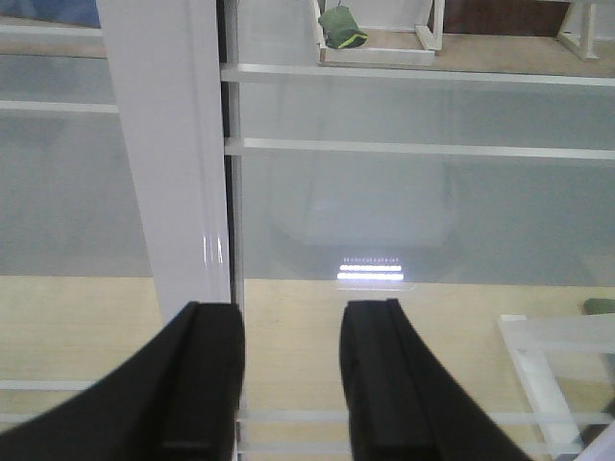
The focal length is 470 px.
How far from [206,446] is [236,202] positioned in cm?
38.0

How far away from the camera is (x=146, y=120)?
361mm

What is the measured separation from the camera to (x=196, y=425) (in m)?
0.075

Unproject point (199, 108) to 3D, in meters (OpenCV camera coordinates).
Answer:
(-0.072, -0.076, 0.356)

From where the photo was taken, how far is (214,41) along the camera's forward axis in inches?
12.89

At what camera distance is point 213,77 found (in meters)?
0.342

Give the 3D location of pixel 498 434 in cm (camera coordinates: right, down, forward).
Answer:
(3.1, 3.5, 7.5)

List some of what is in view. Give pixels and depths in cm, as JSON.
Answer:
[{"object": "white stile", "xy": [164, 155], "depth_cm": 38.0}]

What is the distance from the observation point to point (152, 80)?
342 millimetres

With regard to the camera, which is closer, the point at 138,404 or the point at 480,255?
the point at 138,404

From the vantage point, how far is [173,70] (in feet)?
1.110

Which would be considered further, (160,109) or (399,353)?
(160,109)

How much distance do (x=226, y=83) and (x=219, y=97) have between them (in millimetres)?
23

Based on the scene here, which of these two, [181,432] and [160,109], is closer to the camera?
[181,432]

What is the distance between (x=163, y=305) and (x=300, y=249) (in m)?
0.153

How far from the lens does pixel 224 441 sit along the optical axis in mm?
75

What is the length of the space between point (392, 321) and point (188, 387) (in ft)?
0.141

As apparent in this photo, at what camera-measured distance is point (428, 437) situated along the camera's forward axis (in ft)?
0.229
